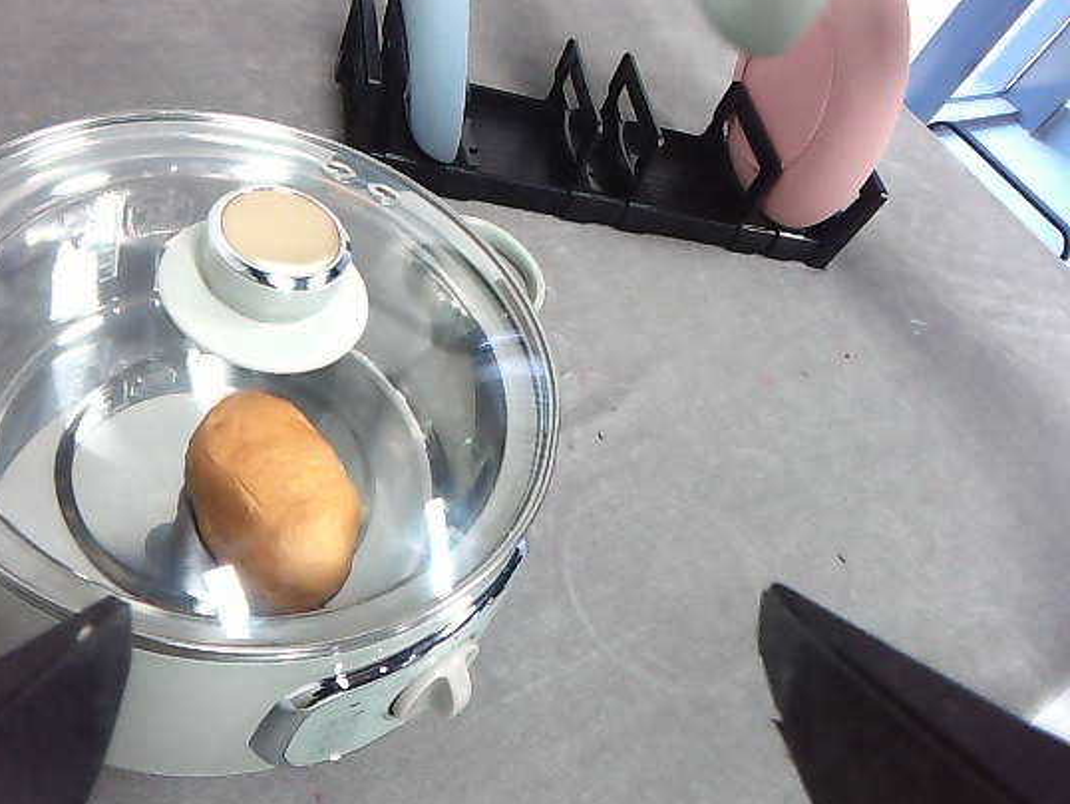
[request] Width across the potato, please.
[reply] 0.083m
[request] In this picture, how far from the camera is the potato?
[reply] 0.338m
